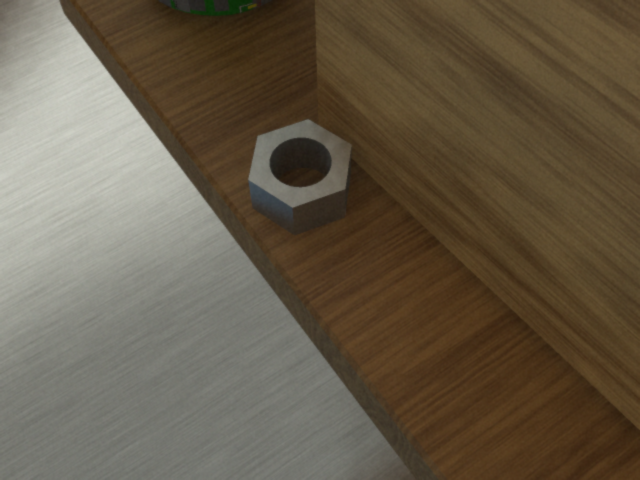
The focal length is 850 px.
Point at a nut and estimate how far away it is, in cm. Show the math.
Position in the image: (294, 155)
Edge pixels: (291, 233), (307, 119)
Size in pixels = √((307 − 291)² + (233 − 119)²) = 115 px
Physical size ≈ 4.8 cm
Distance from the camera = focal length × physical size ÷ size in pixels = 850 × 4.8 ÷ 115 = 35.5 cm
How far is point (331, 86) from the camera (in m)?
0.337
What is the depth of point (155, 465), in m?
1.000
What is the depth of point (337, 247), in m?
0.340
